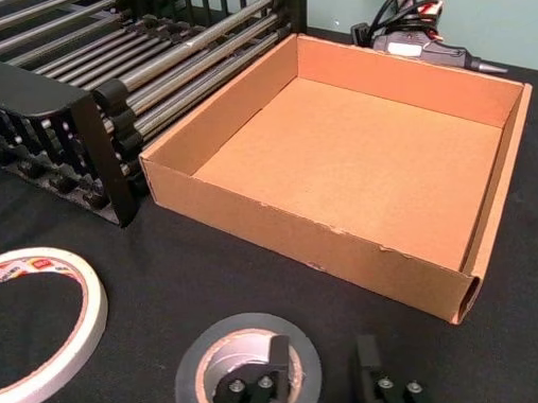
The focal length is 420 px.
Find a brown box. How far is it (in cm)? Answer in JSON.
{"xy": [317, 243], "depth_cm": 22.2}
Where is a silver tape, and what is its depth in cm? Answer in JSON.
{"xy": [191, 381], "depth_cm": 18.3}
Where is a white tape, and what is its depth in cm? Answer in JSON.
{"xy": [29, 329], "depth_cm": 21.2}
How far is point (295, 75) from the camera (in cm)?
38.9
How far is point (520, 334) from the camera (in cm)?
20.9
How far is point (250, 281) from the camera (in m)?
0.233
